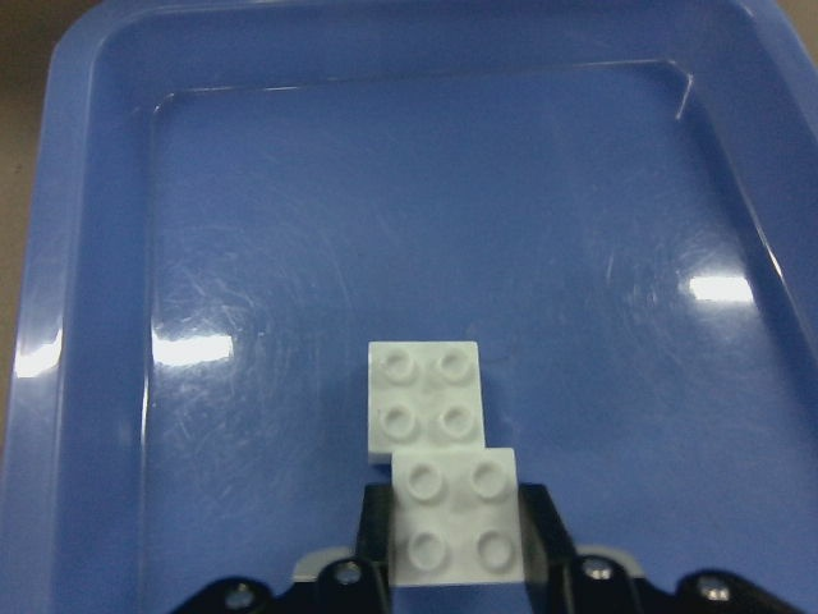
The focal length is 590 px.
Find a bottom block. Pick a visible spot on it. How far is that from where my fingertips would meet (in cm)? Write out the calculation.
Where the fingertips would meet: at (455, 521), depth ≈ 16.0 cm
Bottom block: at (423, 398), depth ≈ 16.5 cm
Forward = object depth - fingertip depth = 16.5 - 16.0 = 0.5 cm
Right of the fingertips ≈ -0.8 cm
Down from the fingertips ≈ -3.2 cm
Distance = sqrt(forward^2 + right^2 + down^2) = sqrt(0.5^2 + (-0.8)^2 + (-3.2)^2) = 3.3 cm
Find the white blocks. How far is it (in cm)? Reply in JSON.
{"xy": [441, 459], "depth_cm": 15.2}
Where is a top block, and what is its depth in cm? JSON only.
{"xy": [456, 516], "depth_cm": 14.7}
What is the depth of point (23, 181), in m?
0.210
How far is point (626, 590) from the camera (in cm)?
10.7
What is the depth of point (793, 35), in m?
0.218
